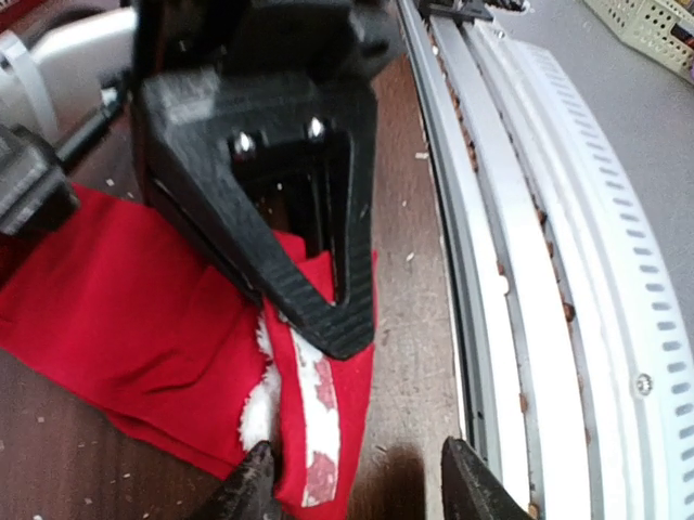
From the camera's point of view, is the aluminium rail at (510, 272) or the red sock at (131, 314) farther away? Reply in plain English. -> Between the red sock at (131, 314) and the aluminium rail at (510, 272), the one lying at greater depth is the aluminium rail.
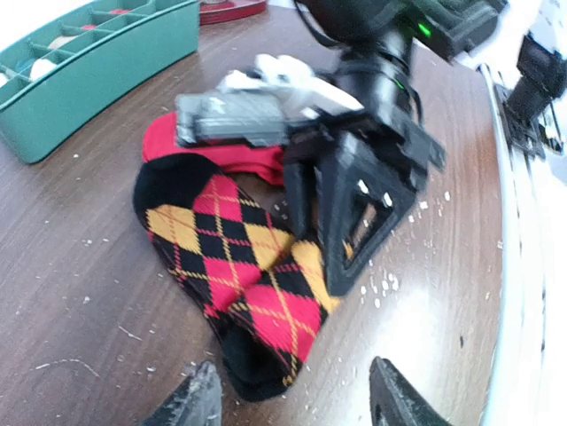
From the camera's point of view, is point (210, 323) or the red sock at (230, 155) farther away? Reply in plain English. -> Between the red sock at (230, 155) and point (210, 323), the one lying at greater depth is the red sock at (230, 155).
